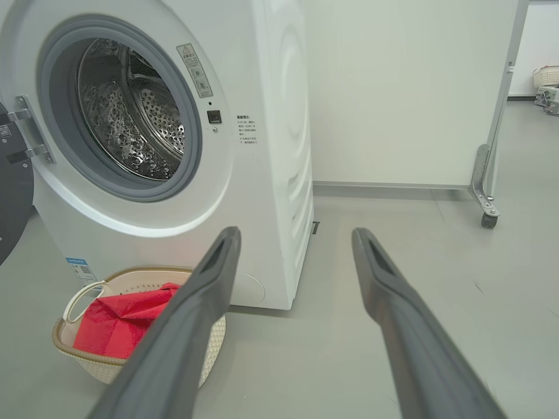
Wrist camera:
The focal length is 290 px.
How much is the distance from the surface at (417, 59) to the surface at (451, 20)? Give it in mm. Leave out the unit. 122
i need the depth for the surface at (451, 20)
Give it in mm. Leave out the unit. 821
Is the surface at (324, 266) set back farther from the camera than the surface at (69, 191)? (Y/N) Y
